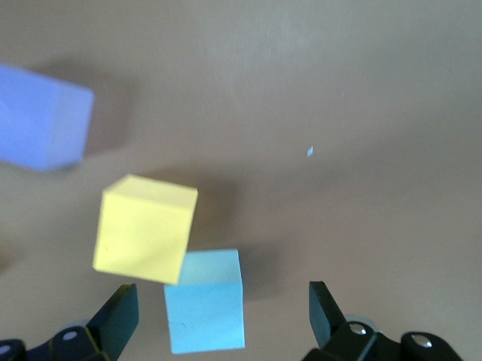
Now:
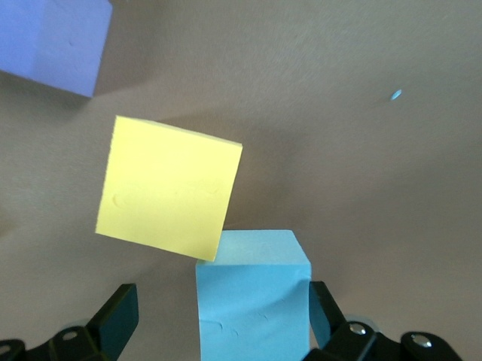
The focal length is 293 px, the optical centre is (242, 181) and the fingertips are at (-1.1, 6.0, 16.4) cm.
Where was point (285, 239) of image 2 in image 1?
[230, 259]
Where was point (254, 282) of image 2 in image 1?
[205, 295]
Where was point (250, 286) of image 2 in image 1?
[202, 297]
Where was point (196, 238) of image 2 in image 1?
[164, 269]
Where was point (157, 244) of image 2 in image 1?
[136, 274]
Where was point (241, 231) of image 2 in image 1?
[199, 252]
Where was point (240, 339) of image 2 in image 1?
[198, 333]
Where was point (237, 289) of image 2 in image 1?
[194, 301]
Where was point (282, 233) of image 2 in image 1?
[229, 253]
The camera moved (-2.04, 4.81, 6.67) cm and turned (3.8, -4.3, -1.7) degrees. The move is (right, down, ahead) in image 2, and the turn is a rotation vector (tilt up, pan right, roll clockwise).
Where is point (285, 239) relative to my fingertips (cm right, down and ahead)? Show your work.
Match in image 1: (230, 259)
Lens distortion: small
Without the rotation = (230, 259) rotated by (-3.8, 4.3, 1.7) degrees = (249, 280)
Disparity in y = 280 - 239 = 41 px
Pixels from centre = 280 - 181 = 99 px
Depth = (focal length · move down - pixels from centre · move ahead) / disparity = (293 · 4.81 - 99 · 6.67) / 41 = (1409.33 - 660.33) / 41 = 749 / 41 = 18.3 cm
Right of the camera = (x - centre x) · depth / focal length = (285 - 242) · 18.3 / 293 = 2.7 cm
Down from the camera = (y - centre y) · depth / focal length = (239 - 181) · 18.3 / 293 = 3.6 cm
Offset = (right, down, depth) - fingertips = (2.7, 3.6, 18.3) - (-1.1, 6.0, 16.4) = (3.8, -2.4, 1.9) cm
Is that point where the fingertips would close? no
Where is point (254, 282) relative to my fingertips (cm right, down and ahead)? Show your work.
Match in image 1: (205, 295)
Lens distortion: small
Without the rotation = (205, 295) rotated by (-3.8, 4.3, 1.7) degrees = (223, 316)
Disparity in y = 316 - 282 = 34 px
Pixels from centre = 316 - 181 = 135 px
Depth = (focal length · move down - pixels from centre · move ahead) / disparity = (293 · 4.81 - 135 · 6.67) / 34 = (1409.33 - 900.45) / 34 = 508.88 / 34 = 15.0 cm
Right of the camera = (x - centre x) · depth / focal length = (254 - 242) · 15.0 / 293 = 0.6 cm
Down from the camera = (y - centre y) · depth / focal length = (282 - 181) · 15.0 / 293 = 5.2 cm
Offset = (right, down, depth) - fingertips = (0.6, 5.2, 15.0) - (-1.1, 6.0, 16.4) = (1.7, -0.8, -1.4) cm
Is that point where the fingertips would close? yes
